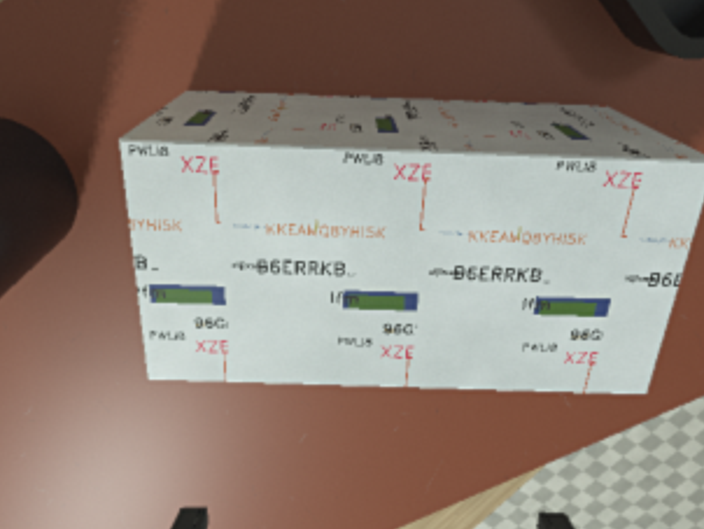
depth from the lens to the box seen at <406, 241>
8.5 inches
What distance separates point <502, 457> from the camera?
15.0 inches
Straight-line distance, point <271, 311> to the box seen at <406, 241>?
2.2 inches
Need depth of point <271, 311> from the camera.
8.9 inches
